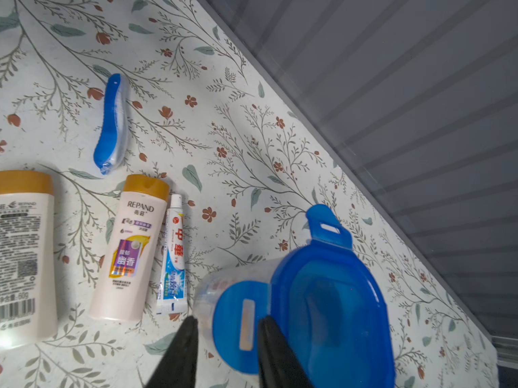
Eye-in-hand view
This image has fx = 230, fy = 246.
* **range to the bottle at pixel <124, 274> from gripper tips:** 12.6 cm
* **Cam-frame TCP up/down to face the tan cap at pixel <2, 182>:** up
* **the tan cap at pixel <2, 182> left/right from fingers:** 17.1 cm to the left
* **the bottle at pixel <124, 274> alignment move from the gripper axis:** 8.8 cm to the left, then 4.6 cm down
